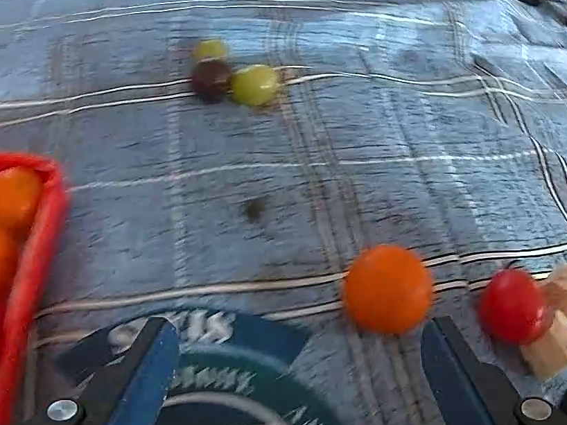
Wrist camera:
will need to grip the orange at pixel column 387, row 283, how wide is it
0.036 m
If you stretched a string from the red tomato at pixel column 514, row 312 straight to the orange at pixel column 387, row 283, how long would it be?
0.058 m
